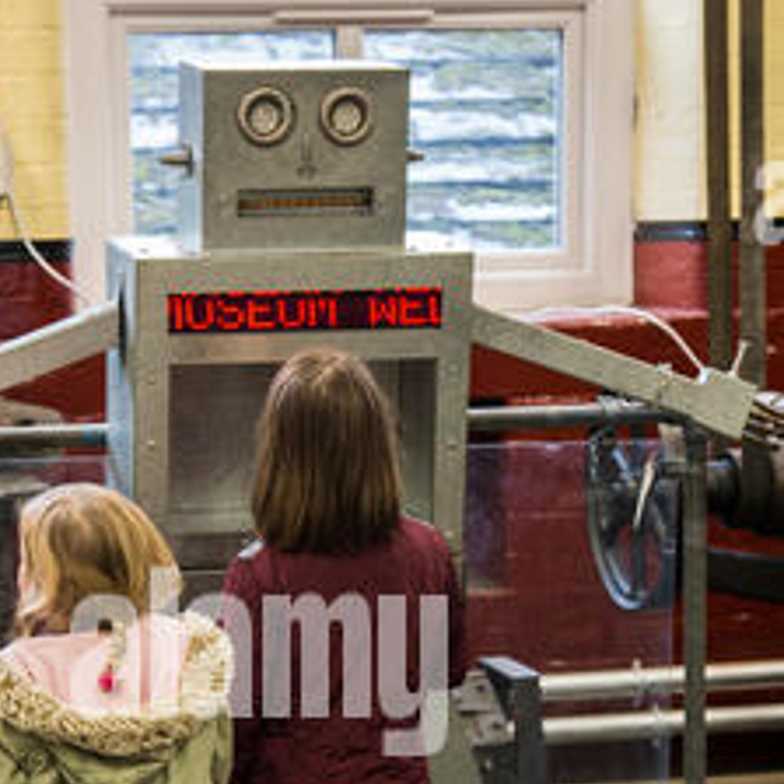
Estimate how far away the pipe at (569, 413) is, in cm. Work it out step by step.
Endpoints: (468, 426), (667, 413)
Actual size ≈ 30.0 cm
Size in the image = √((667 − 468)² + (426 − 413)²) = 199 px
Focal length ≈ 2320 px
Depth = focal length × actual size ÷ size in the image = 2320 × 30.0 ÷ 199 = 349.7 cm
